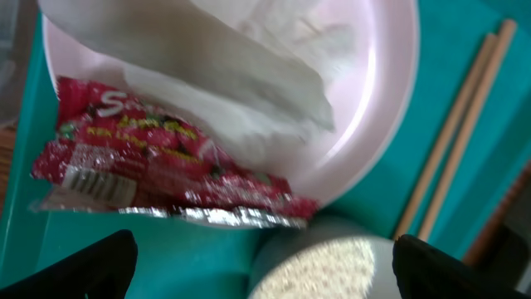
the plate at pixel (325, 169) depth value:
0.172 metres
gripper lateral delta to the plate:
right by 0.038 metres
